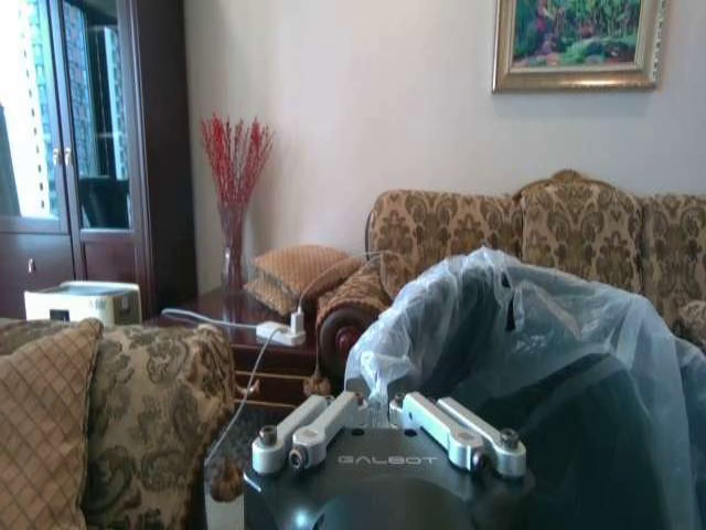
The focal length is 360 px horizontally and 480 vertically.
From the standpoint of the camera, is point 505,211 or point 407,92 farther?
point 407,92

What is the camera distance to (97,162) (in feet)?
6.438

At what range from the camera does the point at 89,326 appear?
0.855 m

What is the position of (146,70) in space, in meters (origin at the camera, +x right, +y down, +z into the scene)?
(-1.106, -0.769, 1.861)

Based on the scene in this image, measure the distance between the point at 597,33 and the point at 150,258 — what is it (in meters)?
2.555

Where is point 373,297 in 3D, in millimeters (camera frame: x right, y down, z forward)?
(59, 86, 1317)

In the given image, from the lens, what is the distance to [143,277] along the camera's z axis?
191.9cm

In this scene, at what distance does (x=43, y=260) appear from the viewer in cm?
201.0

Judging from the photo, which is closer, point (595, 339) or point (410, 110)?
point (595, 339)

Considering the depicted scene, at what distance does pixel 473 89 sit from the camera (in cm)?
200.9

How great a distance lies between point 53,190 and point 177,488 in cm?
189.8

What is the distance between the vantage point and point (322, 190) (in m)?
2.176

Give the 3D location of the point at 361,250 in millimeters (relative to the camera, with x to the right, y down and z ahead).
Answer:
(24, -74, 2170)

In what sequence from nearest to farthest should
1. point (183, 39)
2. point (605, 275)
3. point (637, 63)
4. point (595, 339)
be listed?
1. point (595, 339)
2. point (605, 275)
3. point (637, 63)
4. point (183, 39)

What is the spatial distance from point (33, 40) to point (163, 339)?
73.55 inches

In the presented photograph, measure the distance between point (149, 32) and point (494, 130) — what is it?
191.7cm

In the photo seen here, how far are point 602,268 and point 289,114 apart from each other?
5.880ft

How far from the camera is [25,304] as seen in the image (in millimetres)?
1588

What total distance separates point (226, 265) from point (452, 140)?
1.404 m

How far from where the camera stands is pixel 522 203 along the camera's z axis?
1.810 meters

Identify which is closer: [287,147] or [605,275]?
[605,275]

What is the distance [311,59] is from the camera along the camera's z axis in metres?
2.111

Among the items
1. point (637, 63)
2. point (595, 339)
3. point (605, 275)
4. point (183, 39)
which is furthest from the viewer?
point (183, 39)
